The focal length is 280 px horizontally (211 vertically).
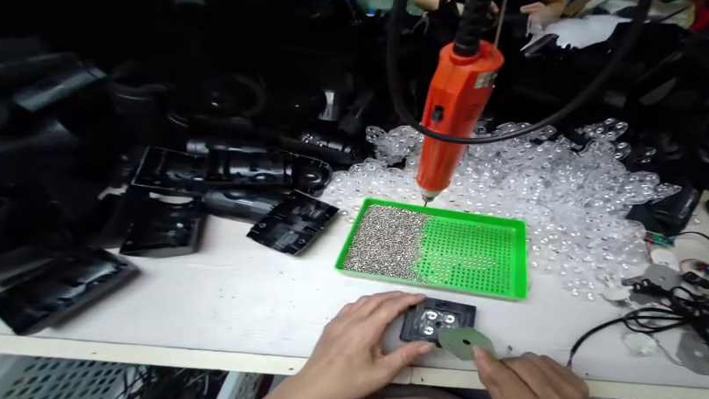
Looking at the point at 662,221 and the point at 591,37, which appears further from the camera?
the point at 591,37

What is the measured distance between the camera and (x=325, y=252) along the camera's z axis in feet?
1.374

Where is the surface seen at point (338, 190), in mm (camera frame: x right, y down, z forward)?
(-23, -19, 470)

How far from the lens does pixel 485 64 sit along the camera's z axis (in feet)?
0.438

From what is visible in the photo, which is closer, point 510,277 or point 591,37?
point 510,277

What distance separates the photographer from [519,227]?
14.58 inches

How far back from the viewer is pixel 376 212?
1.392 ft

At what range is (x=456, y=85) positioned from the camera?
0.141m

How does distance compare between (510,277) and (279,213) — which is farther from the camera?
(279,213)

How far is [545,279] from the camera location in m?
0.340

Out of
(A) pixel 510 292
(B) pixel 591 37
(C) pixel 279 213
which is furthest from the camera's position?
(B) pixel 591 37

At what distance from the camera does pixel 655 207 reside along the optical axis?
34.9 cm

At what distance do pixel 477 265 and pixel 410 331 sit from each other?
5.65 inches

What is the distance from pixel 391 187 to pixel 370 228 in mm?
115

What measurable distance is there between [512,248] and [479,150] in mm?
222

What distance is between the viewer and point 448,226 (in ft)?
1.325

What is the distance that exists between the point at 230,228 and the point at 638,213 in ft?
2.090

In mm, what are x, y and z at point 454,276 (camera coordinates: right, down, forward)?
(135, 139, 353)

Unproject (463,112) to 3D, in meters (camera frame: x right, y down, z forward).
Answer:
(0.065, -0.069, 0.161)

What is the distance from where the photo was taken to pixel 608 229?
0.352m

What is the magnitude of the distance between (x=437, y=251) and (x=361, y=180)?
7.83 inches

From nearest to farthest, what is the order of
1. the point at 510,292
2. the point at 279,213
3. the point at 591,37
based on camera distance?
the point at 510,292 → the point at 279,213 → the point at 591,37

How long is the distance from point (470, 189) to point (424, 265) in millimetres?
187
